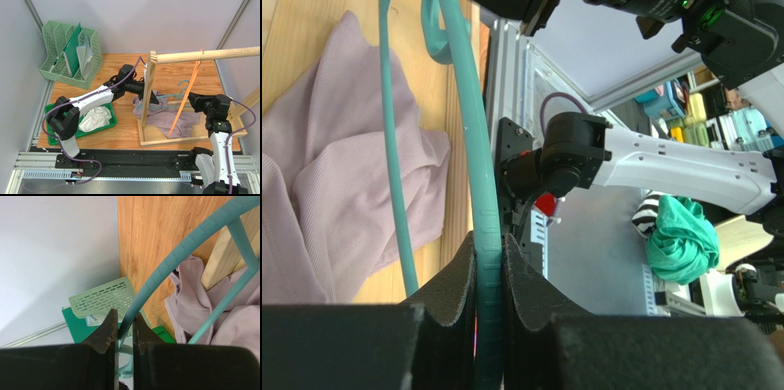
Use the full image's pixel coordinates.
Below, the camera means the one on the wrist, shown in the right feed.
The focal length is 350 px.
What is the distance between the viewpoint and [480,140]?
0.124 m

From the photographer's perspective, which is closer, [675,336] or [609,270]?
[675,336]

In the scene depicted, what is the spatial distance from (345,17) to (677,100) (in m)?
3.978

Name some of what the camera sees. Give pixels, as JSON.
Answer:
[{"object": "hanger", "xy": [479, 163]}]

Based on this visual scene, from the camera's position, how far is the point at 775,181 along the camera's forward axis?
0.406 meters

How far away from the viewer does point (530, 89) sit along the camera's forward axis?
62.4cm

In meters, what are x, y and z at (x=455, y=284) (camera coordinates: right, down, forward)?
(-0.018, 0.023, 0.091)

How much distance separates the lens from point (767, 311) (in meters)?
0.921

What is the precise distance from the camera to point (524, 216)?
494 millimetres

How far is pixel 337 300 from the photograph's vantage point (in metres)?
0.282

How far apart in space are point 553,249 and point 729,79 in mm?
331

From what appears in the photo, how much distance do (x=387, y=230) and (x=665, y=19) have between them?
0.286m

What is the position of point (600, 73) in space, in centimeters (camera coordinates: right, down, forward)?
(15.8, -25.1, 74.5)

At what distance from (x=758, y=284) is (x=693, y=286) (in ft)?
0.489

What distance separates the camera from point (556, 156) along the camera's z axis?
15.96 inches

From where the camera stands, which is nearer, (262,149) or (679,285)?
(262,149)

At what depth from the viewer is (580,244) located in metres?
0.612
